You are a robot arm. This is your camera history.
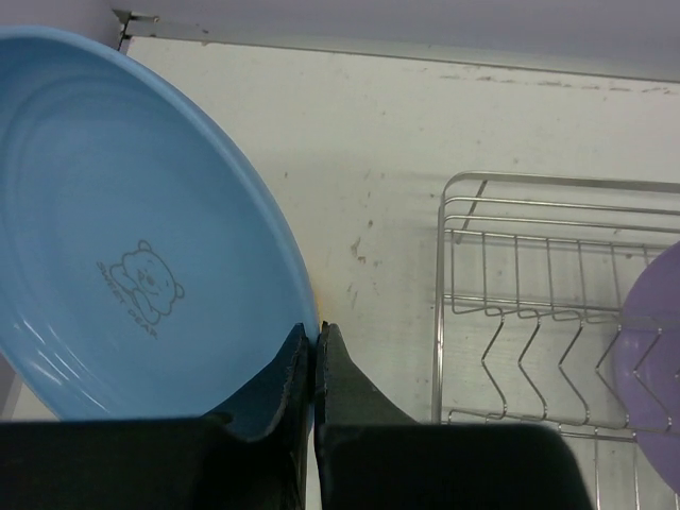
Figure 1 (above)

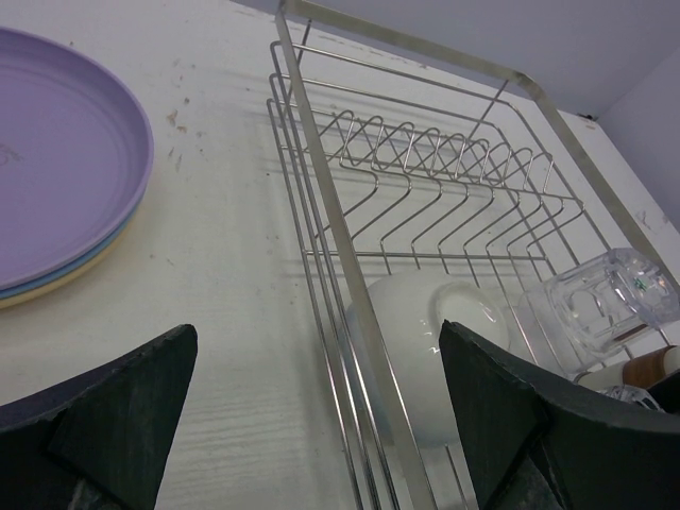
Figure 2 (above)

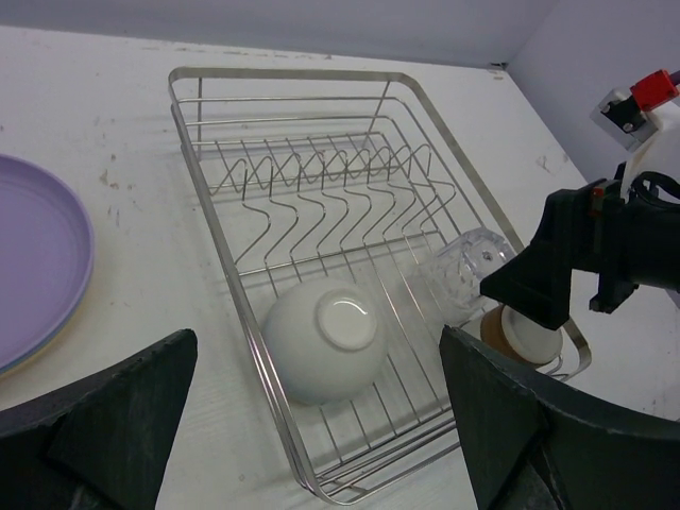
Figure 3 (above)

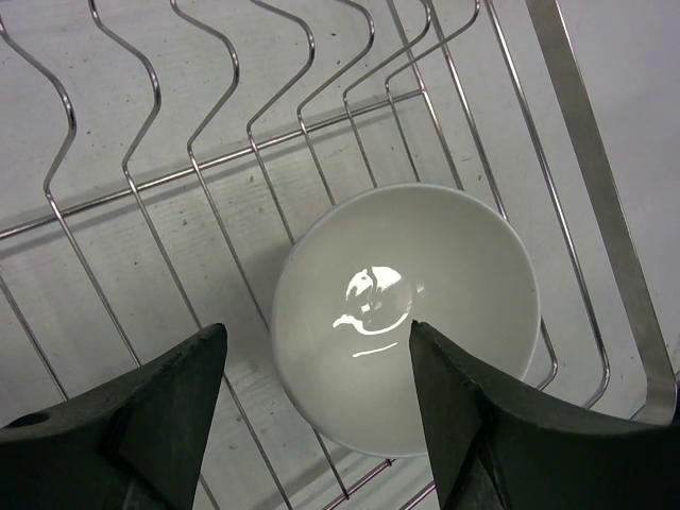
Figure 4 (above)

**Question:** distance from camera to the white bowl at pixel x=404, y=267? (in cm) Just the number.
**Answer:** 19.7

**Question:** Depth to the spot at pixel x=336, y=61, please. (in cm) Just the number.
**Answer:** 26.1

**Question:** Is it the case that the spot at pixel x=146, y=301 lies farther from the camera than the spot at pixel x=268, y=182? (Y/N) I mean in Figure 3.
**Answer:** N.

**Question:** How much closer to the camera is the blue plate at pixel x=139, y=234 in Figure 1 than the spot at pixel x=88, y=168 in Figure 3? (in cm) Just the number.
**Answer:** 26.2

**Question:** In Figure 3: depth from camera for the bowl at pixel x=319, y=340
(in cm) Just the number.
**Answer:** 33.1

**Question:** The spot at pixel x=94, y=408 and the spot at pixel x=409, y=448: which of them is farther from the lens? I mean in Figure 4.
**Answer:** spot at pixel x=409, y=448

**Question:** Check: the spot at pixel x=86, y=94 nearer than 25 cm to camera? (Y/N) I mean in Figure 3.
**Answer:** N.

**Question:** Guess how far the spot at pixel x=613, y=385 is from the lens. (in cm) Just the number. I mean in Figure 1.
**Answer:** 37.4

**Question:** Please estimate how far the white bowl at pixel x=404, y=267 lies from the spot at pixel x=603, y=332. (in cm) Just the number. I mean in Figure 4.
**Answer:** 26.8

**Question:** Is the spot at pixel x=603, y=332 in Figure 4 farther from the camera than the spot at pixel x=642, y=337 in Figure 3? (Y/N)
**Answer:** N.

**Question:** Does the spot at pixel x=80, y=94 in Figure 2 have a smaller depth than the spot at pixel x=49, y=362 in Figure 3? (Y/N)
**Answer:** Y.

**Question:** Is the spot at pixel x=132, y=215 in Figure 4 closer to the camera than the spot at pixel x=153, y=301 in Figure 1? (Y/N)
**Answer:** N.

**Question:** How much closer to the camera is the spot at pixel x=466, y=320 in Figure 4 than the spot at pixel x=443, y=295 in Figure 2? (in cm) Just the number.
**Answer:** 5.4

